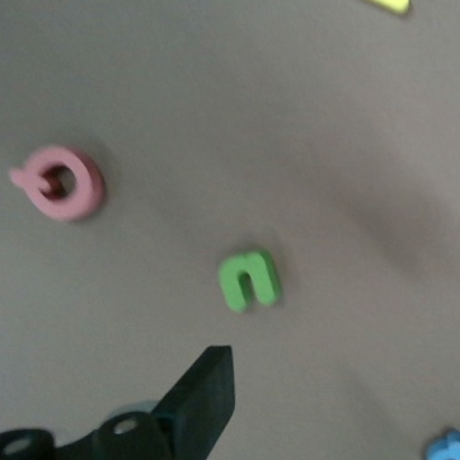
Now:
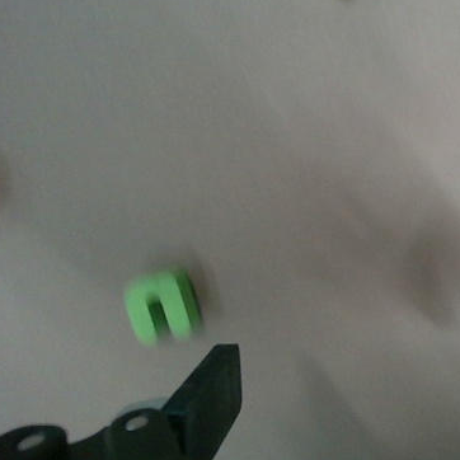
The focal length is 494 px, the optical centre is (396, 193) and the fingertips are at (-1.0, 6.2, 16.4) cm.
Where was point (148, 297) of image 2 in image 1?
[239, 272]
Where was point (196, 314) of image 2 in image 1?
[278, 286]
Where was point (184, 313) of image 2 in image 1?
[270, 285]
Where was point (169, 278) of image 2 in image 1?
[257, 257]
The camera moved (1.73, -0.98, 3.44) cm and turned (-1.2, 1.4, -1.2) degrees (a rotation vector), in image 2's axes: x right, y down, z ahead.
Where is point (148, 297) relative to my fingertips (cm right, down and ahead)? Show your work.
Same point in image 1: (239, 272)
Lens distortion: small
With the camera's turn undone = (239, 272) rotated by (1.2, -1.4, 1.2) degrees = (225, 259)
Shift in x = 225 − 148 = 77 px
Pixels from centre = 225 − 396 = -171 px
Depth = (focal length × move right − pixels from centre × move ahead) ÷ shift = (494 × 1.73 − (-171) × 3.44) ÷ 77 = (854.62 − (-588.24)) ÷ 77 = 1442.86 ÷ 77 = 18.7 cm
Right of the camera = (x − centre x) × depth ÷ focal length = (148 − 396) × 18.7 ÷ 494 = -9.4 cm
Down from the camera = (y − centre y) × depth ÷ focal length = (297 − 193) × 18.7 ÷ 494 = 3.9 cm
Offset = (right, down, depth) − fingertips = (-9.4, 3.9, 18.7) − (-1.0, 6.2, 16.4) = (-8.4, -2.3, 2.3) cm
Would closing now pinch that exact spot? no
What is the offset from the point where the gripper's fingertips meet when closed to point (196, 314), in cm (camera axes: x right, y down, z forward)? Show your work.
Same point in image 1: (278, 286)
Lens distortion: small
With the camera's turn undone = (278, 286) rotated by (1.2, -1.4, 1.2) degrees = (264, 273)
Shift in x = 264 − 196 = 68 px
Pixels from centre = 264 − 396 = -132 px
Depth = (focal length × move right − pixels from centre × move ahead) ÷ shift = (494 × 1.73 − (-132) × 3.44) ÷ 68 = (854.62 − (-454.08)) ÷ 68 = 1308.7 ÷ 68 = 19.2 cm
Right of the camera = (x − centre x) × depth ÷ focal length = (196 − 396) × 19.2 ÷ 494 = -7.8 cm
Down from the camera = (y − centre y) × depth ÷ focal length = (314 − 193) × 19.2 ÷ 494 = 4.7 cm
Offset = (right, down, depth) − fingertips = (-7.8, 4.7, 19.2) − (-1.0, 6.2, 16.4) = (-6.8, -1.5, 2.8) cm
Would closing now pinch that exact spot? no
